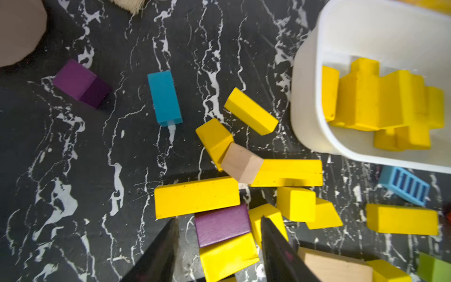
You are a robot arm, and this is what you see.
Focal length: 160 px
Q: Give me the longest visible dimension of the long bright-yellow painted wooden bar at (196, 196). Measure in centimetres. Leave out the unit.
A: 8.9
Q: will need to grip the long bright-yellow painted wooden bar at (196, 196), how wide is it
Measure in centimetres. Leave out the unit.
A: 3.1
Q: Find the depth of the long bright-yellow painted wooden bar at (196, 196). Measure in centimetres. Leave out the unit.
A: 16.8
